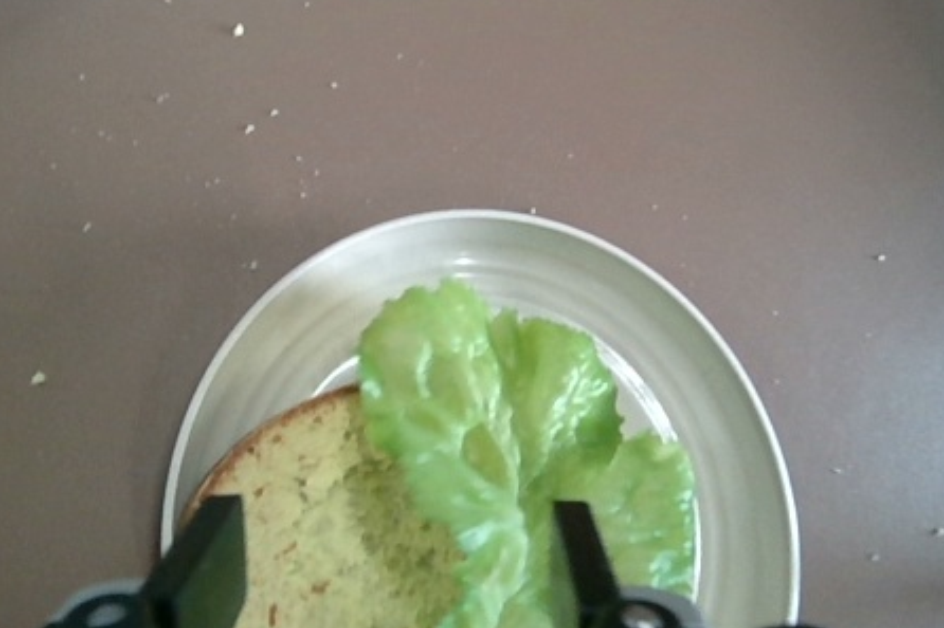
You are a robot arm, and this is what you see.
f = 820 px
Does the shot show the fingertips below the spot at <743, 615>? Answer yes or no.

no

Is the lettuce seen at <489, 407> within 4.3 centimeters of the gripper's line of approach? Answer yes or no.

yes

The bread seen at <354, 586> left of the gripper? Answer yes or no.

yes

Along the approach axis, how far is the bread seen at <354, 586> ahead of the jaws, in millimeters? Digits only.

51

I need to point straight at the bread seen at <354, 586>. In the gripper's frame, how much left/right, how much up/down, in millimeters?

16 left and 39 down

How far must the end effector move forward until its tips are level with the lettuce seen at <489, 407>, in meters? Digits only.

0.08

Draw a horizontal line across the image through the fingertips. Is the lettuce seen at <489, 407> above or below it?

above

